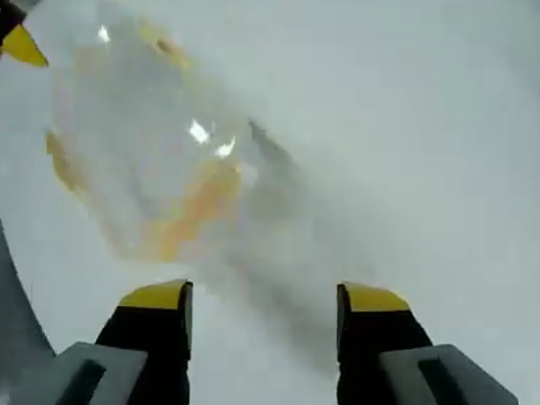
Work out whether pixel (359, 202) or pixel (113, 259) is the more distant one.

pixel (113, 259)

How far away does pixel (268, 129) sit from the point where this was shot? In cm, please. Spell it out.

twenty-one centimetres

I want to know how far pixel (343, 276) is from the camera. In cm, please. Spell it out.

eighteen centimetres

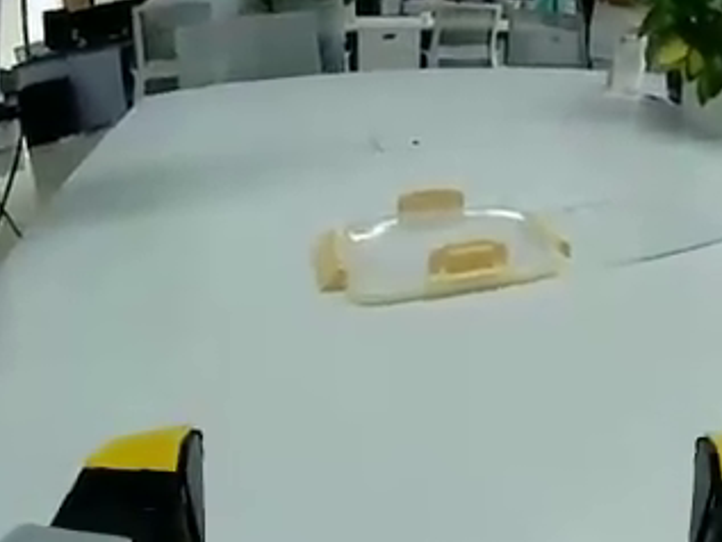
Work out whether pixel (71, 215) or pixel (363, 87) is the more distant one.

pixel (363, 87)

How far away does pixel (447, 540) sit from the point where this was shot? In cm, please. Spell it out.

nineteen centimetres

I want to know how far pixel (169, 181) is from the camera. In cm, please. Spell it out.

fifty-seven centimetres

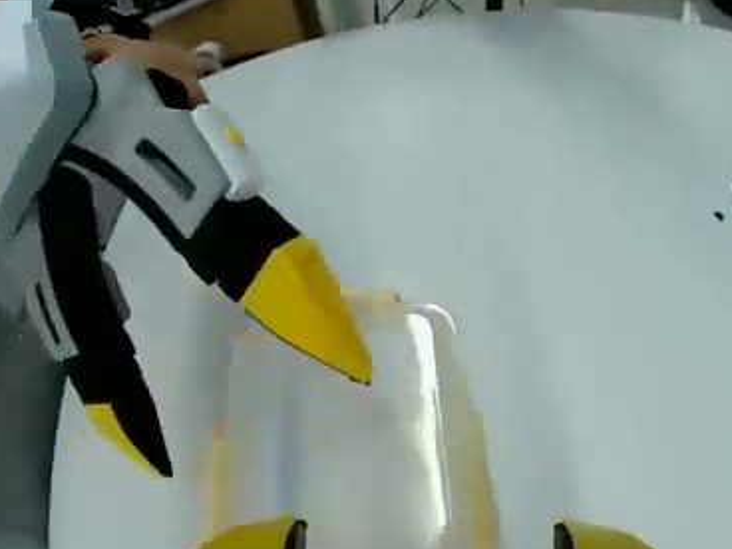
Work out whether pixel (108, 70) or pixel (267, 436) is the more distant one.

pixel (267, 436)

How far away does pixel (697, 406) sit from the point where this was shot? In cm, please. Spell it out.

eighteen centimetres

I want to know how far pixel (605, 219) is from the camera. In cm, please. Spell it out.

twenty-seven centimetres

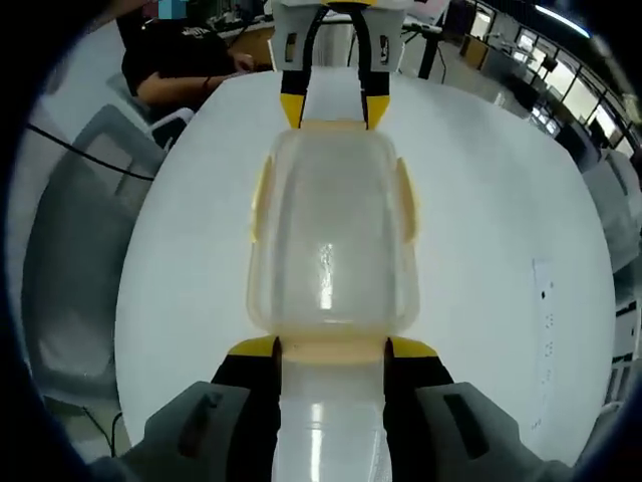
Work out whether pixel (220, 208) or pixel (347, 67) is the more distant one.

pixel (347, 67)

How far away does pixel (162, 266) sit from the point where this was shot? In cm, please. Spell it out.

nineteen centimetres

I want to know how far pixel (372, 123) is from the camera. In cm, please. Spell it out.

seventeen centimetres

